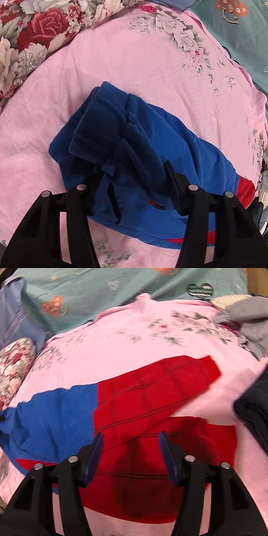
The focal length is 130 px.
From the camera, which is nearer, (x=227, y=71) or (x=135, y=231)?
(x=135, y=231)

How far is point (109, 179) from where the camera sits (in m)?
0.11

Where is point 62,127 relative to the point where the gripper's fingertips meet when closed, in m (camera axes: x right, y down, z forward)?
(-0.095, -0.040, 0.013)

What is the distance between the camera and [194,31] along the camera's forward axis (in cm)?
26.3

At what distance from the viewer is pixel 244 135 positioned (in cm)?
32.0

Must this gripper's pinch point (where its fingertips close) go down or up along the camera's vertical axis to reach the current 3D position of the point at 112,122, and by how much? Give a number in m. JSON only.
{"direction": "up", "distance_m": 0.042}

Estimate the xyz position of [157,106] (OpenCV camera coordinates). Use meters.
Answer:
(0.039, -0.046, 0.204)

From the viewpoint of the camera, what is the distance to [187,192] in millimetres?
72

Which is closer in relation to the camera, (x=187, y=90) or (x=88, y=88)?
(x=88, y=88)

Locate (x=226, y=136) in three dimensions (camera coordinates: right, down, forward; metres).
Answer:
(0.245, 0.009, 0.270)

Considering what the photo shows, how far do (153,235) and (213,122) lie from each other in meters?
0.26

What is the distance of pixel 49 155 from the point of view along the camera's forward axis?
13.2cm

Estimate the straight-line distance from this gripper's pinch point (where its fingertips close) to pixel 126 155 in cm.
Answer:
2.6

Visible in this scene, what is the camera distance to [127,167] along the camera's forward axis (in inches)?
4.34

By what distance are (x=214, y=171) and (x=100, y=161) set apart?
0.645ft

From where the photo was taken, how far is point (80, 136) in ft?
0.34

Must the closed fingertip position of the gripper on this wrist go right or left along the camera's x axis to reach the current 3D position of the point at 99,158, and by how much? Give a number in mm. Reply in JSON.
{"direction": "left", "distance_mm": 33}

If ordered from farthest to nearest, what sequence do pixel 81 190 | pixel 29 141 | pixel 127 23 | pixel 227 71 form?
pixel 227 71
pixel 127 23
pixel 29 141
pixel 81 190

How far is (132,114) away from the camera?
126 millimetres

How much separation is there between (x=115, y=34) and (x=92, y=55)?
76 mm

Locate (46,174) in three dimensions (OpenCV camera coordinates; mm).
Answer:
(-110, 51, 125)

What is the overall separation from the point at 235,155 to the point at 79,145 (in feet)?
1.28

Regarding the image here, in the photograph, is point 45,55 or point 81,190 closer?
point 81,190

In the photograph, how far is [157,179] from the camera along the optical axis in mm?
106

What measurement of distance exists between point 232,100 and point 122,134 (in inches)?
15.14

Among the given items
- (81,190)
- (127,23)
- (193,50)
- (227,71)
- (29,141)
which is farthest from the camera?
(227,71)

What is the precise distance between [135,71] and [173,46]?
14.5 cm
